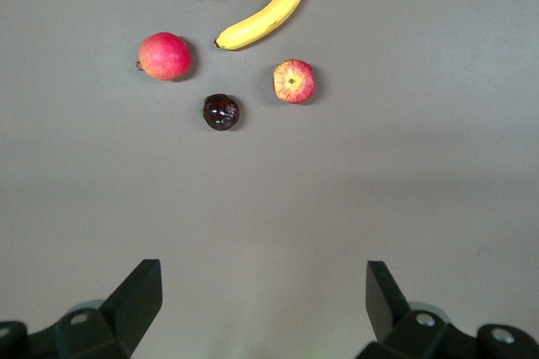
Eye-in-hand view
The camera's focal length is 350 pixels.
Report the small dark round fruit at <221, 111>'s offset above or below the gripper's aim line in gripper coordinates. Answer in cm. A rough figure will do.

Go 8 cm up.

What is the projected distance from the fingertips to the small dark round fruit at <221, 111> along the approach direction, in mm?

Still 403 mm.

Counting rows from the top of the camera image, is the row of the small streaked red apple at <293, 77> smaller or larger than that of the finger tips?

The row number is smaller for the small streaked red apple at <293, 77>.

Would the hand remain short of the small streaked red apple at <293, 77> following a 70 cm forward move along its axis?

no

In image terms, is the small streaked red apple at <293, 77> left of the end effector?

no

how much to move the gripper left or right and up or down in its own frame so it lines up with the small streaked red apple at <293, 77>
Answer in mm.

Go 22 mm right and 135 mm up.

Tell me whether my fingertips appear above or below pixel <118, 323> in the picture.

The fingertips appear above pixel <118, 323> in the picture.

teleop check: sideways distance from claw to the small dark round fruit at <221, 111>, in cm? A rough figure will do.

Close to 9 cm left.

